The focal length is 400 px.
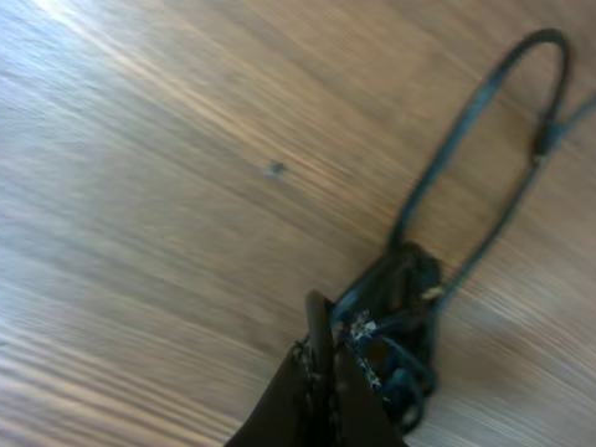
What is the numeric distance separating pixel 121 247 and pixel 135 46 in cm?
8.9

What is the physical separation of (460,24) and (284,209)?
0.134 metres

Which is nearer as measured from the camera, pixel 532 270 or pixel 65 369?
pixel 65 369

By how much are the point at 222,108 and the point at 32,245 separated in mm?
103

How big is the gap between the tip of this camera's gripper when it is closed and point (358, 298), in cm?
11.8

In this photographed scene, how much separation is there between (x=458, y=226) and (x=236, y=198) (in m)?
0.125

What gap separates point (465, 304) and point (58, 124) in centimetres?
22.8

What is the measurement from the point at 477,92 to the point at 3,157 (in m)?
0.229

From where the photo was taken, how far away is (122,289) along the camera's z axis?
0.633 ft

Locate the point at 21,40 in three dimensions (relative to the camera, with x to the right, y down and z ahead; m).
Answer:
(-0.112, -0.074, 0.170)

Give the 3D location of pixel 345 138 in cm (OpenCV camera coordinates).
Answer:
(2.5, -4.3, 20.3)

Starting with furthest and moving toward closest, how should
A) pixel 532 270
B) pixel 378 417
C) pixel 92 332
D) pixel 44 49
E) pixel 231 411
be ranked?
1. pixel 532 270
2. pixel 231 411
3. pixel 92 332
4. pixel 44 49
5. pixel 378 417

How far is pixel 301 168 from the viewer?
20.1cm

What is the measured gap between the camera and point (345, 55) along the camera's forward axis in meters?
0.197

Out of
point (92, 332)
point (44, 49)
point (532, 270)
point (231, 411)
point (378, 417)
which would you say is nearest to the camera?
point (378, 417)

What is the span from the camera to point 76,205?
0.602ft

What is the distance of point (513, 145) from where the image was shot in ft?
0.733

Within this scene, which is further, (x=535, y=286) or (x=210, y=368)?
(x=535, y=286)

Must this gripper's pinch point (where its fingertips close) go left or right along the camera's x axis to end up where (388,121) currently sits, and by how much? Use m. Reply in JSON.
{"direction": "right", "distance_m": 0.042}

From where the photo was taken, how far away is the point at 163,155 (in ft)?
0.615

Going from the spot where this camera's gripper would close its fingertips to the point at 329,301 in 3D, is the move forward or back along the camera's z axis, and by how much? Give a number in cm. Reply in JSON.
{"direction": "forward", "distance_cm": 11.6}

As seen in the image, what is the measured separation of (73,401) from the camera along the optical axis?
0.645ft

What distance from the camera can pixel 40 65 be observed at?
0.565 ft

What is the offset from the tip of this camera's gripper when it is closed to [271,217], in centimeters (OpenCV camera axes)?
(-1.8, -3.7, 10.7)

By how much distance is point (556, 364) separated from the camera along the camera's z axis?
25.6cm

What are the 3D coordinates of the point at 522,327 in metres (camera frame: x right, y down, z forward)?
(0.142, 0.066, 0.245)

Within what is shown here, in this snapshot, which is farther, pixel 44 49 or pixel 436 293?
pixel 436 293
